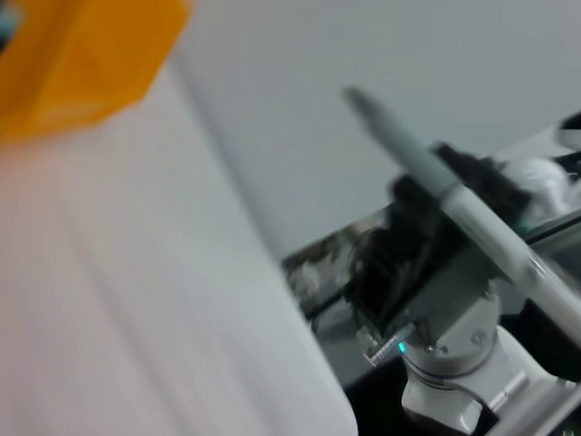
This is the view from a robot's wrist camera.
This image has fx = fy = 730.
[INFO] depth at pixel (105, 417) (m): 0.423
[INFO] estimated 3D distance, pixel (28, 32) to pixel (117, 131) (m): 0.235
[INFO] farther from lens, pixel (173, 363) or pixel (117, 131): pixel (117, 131)
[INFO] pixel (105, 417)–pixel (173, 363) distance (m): 0.098
